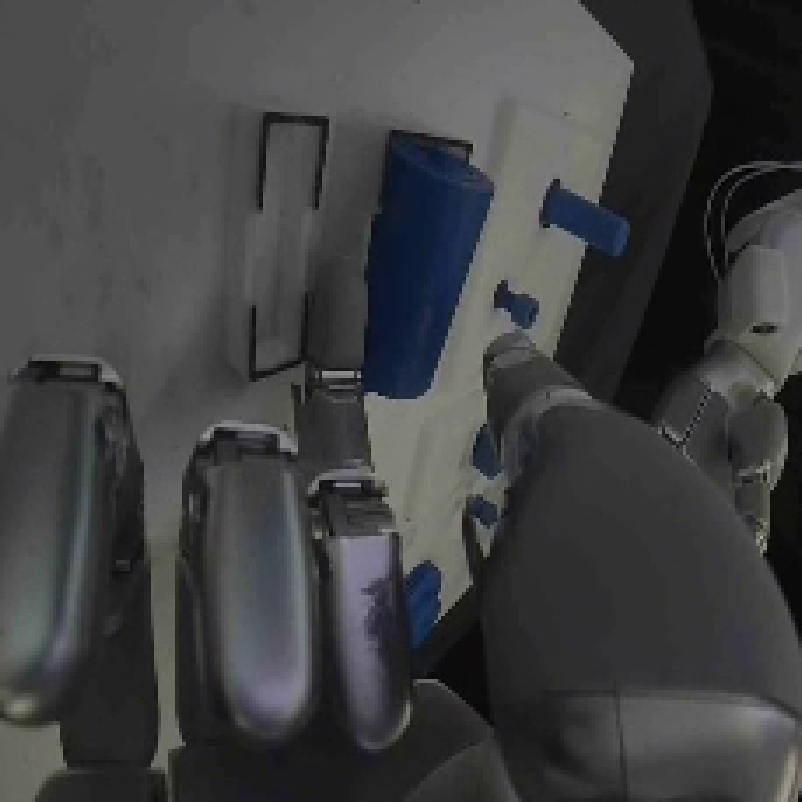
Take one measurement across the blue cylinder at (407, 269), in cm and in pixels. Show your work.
Real size ≈ 2.7 cm
Endpoints: (369, 261), (462, 281)
Size in pixels = sqrt((462 - 369)^2 + (281 - 261)^2) = 95 px
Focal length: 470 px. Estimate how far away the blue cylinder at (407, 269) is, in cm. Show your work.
Distance from the camera = focal length * real size / size in pixels = 470 * 2.7 / 95 = 13.4 cm
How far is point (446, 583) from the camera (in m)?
0.369
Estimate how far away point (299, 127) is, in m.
0.103
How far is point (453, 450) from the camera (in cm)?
26.1
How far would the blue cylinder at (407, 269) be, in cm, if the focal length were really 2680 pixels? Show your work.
Distance from the camera = focal length * real size / size in pixels = 2680 * 2.7 / 95 = 76.2 cm
